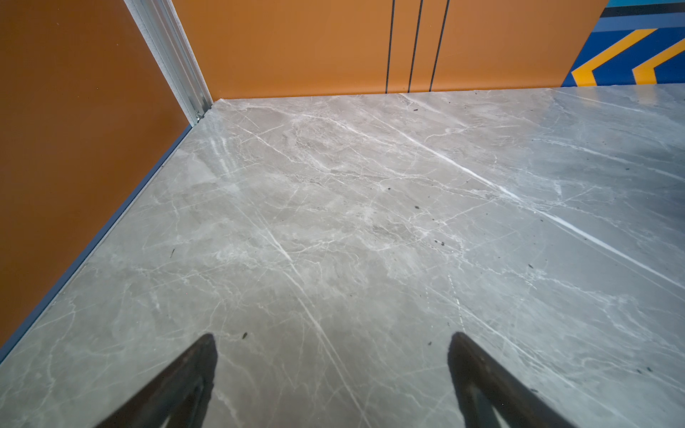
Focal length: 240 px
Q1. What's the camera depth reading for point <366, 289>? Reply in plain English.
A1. From the lens, point <366, 289> is about 7.0 inches away.

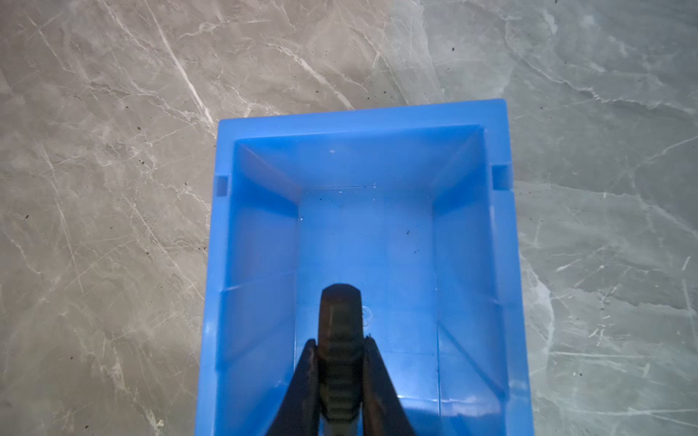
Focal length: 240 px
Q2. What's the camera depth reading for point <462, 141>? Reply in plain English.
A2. From the lens, point <462, 141> is about 5.3 inches away.

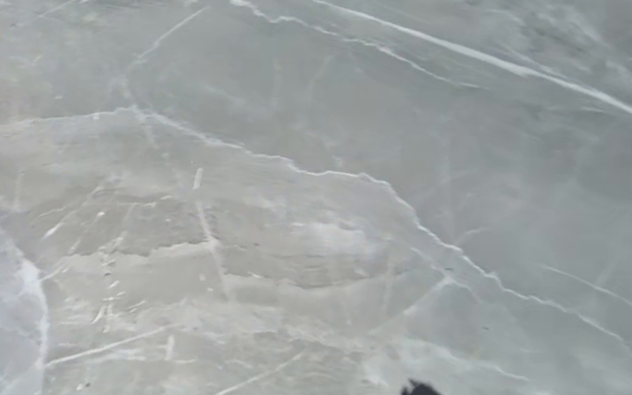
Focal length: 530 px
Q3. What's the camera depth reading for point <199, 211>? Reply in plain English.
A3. From the lens, point <199, 211> is about 11.5 inches away.

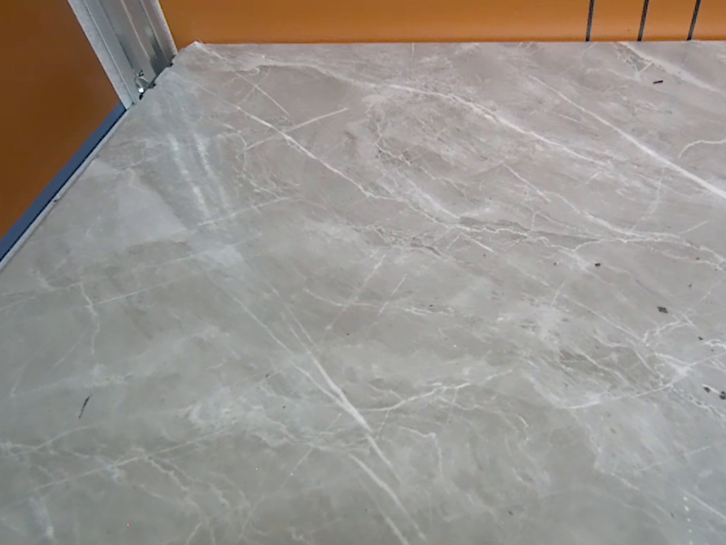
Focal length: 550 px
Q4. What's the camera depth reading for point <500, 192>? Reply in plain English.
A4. From the lens, point <500, 192> is about 10.5 inches away.

